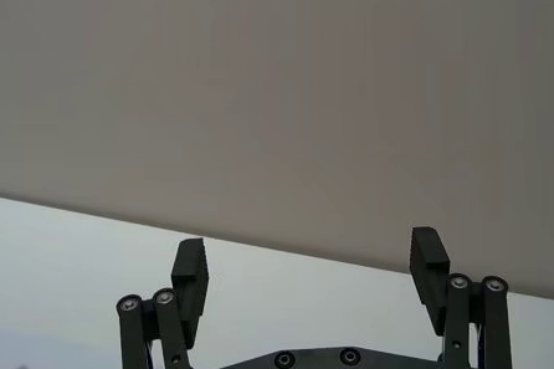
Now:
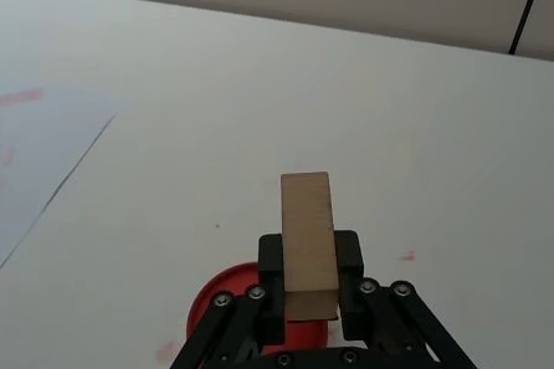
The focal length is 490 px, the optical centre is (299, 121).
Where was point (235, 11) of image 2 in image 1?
[329, 259]
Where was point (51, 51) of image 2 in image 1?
hidden
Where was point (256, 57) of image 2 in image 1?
[368, 324]
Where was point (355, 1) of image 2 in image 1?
[454, 257]
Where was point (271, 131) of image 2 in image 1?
out of view
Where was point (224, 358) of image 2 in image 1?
on the gripper
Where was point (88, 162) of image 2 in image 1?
out of view
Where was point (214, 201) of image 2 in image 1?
out of view
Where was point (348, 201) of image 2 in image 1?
out of view
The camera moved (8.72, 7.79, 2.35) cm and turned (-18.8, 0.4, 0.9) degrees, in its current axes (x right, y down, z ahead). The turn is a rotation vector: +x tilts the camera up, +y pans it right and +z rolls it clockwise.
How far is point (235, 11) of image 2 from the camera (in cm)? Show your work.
In image 1: (329, 259)
Lens distortion: small
With the camera's turn undone = (329, 259) rotated by (18.8, -0.4, -0.9) degrees = (325, 94)
Disparity in x = 325 − 235 = 90 px
Pixels from centre = 325 − 299 = 26 px
Depth = (focal length × move right − pixels from centre × move ahead) / disparity = (490 × 8.72 − 26 × 2.35) / 90 = (4272.8 − 61.1) / 90 = 4211.7 / 90 = 46.8 cm
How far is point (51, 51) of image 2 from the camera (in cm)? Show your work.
In image 1: hidden, so can't triangulate
Estimated depth ≈ 39.0 cm
